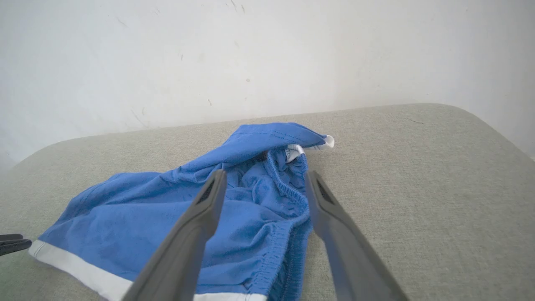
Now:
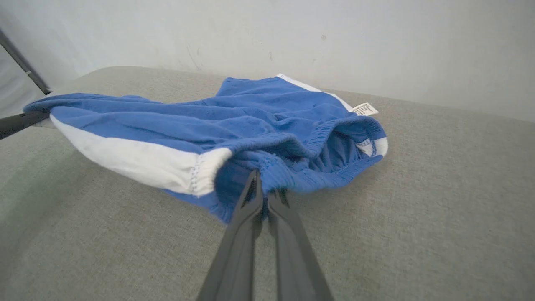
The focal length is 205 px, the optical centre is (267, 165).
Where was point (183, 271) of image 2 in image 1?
hidden
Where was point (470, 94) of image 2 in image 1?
[364, 97]
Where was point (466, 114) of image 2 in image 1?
[359, 110]
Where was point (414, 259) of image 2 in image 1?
hidden
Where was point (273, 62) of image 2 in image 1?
[213, 106]
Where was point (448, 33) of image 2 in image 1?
[333, 59]
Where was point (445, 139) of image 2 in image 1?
[347, 130]
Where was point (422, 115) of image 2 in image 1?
[330, 119]
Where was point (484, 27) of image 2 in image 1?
[354, 50]
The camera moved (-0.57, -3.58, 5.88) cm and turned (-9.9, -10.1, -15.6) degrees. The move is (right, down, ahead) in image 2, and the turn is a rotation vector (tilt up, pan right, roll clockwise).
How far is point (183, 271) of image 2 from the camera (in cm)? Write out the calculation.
Match in image 1: hidden, so can't triangulate
Estimated depth ≈ 16.7 cm
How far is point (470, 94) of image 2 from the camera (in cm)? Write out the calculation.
Match in image 1: (364, 97)
Lens distortion: too large to triangulate
Estimated depth ≈ 36.2 cm
